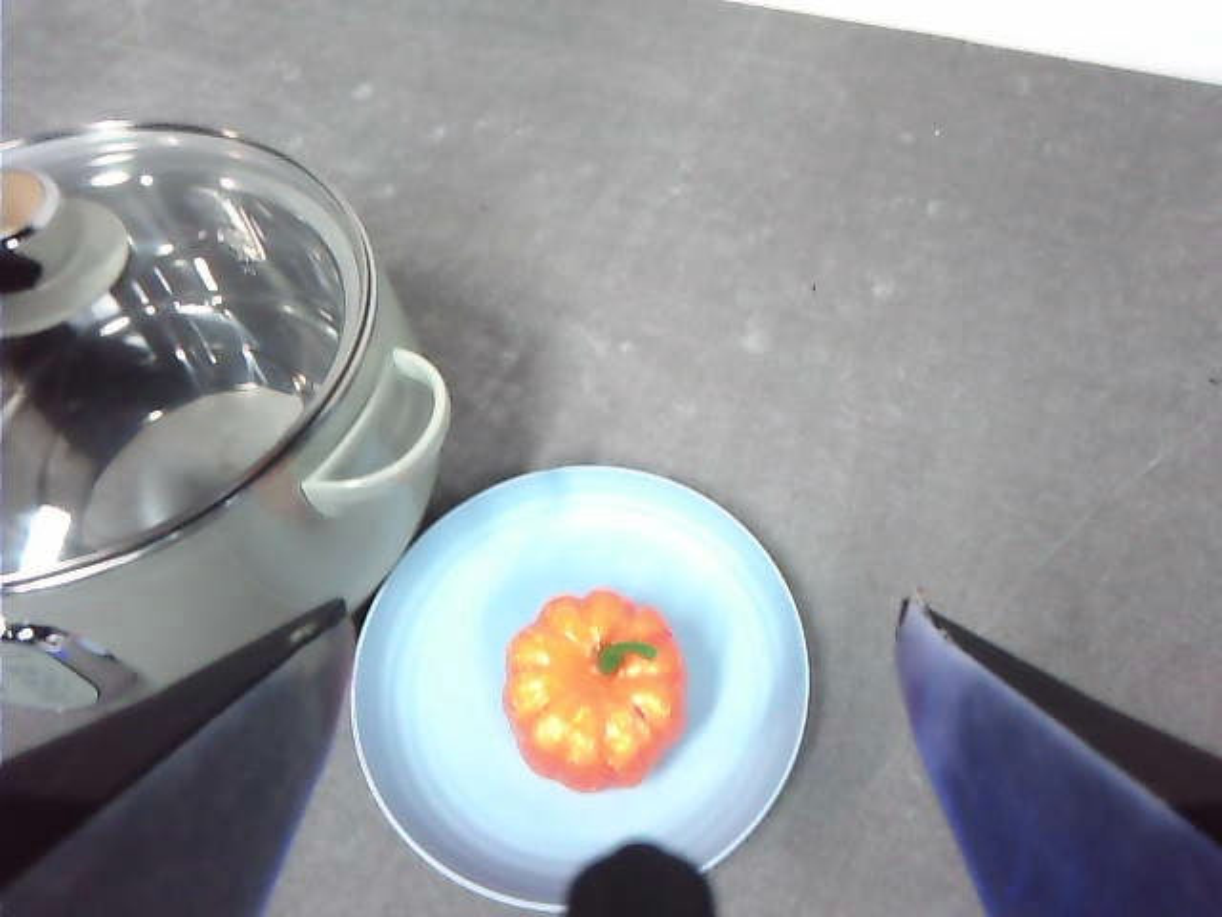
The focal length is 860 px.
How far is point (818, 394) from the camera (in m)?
0.481
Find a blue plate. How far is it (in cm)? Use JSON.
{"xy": [541, 535], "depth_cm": 43.2}
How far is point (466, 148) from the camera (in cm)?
59.8
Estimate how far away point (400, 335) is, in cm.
36.1
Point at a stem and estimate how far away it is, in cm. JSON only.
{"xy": [613, 654], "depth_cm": 33.5}
